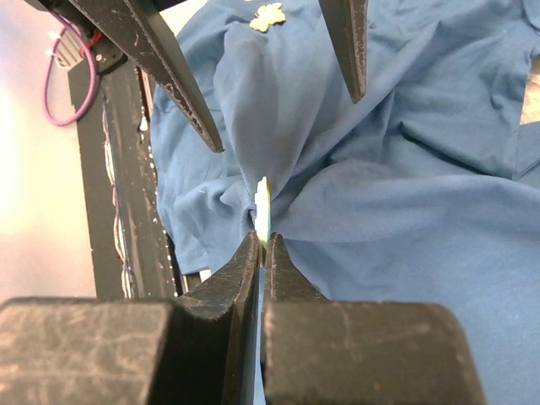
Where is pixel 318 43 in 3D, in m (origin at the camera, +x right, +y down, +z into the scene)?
(0.039, -0.148, 0.311)

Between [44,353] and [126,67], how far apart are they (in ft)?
1.678

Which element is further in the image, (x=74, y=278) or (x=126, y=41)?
(x=74, y=278)

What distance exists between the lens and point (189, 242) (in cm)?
35.7

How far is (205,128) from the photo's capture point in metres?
0.155

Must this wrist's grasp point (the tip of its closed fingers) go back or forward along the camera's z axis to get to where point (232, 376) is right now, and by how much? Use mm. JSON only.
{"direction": "back", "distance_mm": 87}

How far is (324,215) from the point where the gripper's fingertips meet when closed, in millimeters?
67

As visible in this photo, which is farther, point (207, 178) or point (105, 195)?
point (105, 195)

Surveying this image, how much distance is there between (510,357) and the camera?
235 mm

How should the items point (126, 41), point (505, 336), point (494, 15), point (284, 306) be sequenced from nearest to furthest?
1. point (284, 306)
2. point (126, 41)
3. point (505, 336)
4. point (494, 15)

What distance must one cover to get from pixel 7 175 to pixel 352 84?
593mm

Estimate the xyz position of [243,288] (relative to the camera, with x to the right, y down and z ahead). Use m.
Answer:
(-0.009, 0.023, 0.085)

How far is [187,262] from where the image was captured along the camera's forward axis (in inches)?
14.10

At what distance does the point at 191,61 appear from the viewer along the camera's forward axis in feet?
1.232

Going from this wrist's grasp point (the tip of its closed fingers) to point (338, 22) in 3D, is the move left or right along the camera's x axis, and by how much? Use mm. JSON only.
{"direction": "right", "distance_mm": 33}

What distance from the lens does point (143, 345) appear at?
31mm

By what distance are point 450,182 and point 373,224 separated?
0.068 m

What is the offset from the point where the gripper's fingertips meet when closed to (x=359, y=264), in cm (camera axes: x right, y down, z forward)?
(7.3, 3.4, 12.4)

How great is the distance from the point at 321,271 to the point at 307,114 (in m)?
0.124

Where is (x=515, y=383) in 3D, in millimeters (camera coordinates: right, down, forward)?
(169, 129, 232)

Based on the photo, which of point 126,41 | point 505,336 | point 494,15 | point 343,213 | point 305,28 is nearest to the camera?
point 126,41

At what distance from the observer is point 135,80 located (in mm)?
450

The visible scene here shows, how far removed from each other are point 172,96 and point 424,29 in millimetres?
253

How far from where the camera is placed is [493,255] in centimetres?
24.9

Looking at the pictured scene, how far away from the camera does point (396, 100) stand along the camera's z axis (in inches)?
11.49

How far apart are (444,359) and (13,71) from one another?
76.2cm

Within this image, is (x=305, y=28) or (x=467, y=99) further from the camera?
(x=305, y=28)
